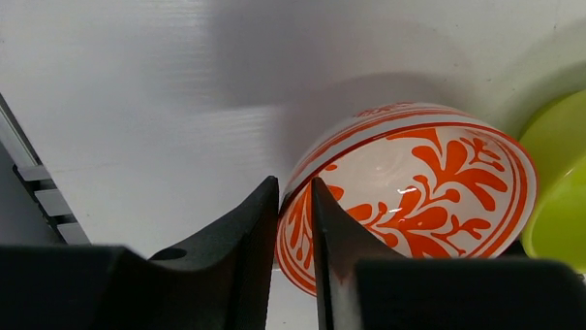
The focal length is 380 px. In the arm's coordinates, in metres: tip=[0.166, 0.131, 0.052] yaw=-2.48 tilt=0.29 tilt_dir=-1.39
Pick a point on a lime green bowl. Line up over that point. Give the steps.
Lime green bowl: pixel (571, 138)
Going straight down, the gripper lands at: (293, 185)
Offset right in the image ≈ 0.116 m
Offset up in the image ≈ 0.011 m
Image right, in the arm's axes = (cos(yaw), sin(yaw)) = (cos(-2.48), sin(-2.48)) = (-0.789, -0.614)
Image up, in the arm's axes = (-sin(yaw), cos(yaw)) = (0.614, -0.789)
Move = offset right × image right + offset up × image up = 0.116 × (-0.789, -0.614) + 0.011 × (0.614, -0.789) = (-0.085, -0.080) m
Goal = tip + move = (0.166, 0.131) + (-0.085, -0.080) = (0.081, 0.051) m
Distance to move = √((-0.085)² + (-0.080)²) = 0.117 m
Already lined up (within 0.02 m)? 0.117 ≥ 0.02, so no
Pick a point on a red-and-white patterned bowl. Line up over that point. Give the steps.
Red-and-white patterned bowl: pixel (438, 183)
Going straight down, the gripper lands at: (293, 185)
Offset right in the image ≈ 0.075 m
Offset up in the image ≈ -0.029 m
Image right, in the arm's axes = (cos(yaw), sin(yaw)) = (cos(-2.48), sin(-2.48)) = (-0.789, -0.614)
Image up, in the arm's axes = (-sin(yaw), cos(yaw)) = (0.614, -0.789)
Move = offset right × image right + offset up × image up = 0.075 × (-0.789, -0.614) + (-0.029) × (0.614, -0.789) = (-0.077, -0.023) m
Goal = tip + move = (0.166, 0.131) + (-0.077, -0.023) = (0.089, 0.108) m
Distance to move = √((-0.077)² + (-0.023)²) = 0.080 m
Already lined up (within 0.02 m)? 0.080 ≥ 0.02, so no
